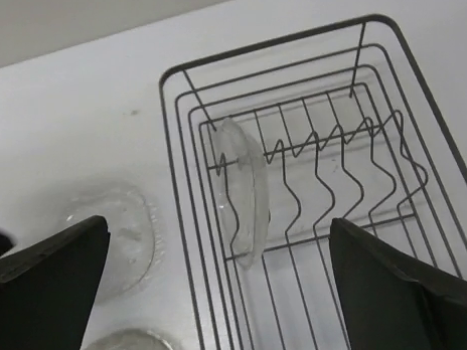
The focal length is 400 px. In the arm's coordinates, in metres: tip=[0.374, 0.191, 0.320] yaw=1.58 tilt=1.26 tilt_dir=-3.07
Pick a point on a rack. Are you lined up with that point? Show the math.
Rack: at (325, 96)
Spot straight below the gripper: (281, 296)
Offset right in the picture ≈ 0.065 m
Offset up in the picture ≈ 0.243 m
Picture right, in the arm's axes = (cos(yaw), sin(yaw)) = (cos(1.58), sin(1.58)) = (-0.009, 1.000)
Picture up, in the arm's axes = (-sin(yaw), cos(yaw)) = (-1.000, -0.009)
Move = offset right * picture right + offset up * picture up = 0.065 * (-0.009, 1.000) + 0.243 * (-1.000, -0.009) = (-0.244, 0.063) m
Goal = tip + move = (0.374, 0.191) + (-0.244, 0.063) = (0.130, 0.254) m
Distance to move = sqrt((-0.244)^2 + 0.063^2) = 0.252 m
Lined up (within 0.02 m)? 0.252 >= 0.02, so no
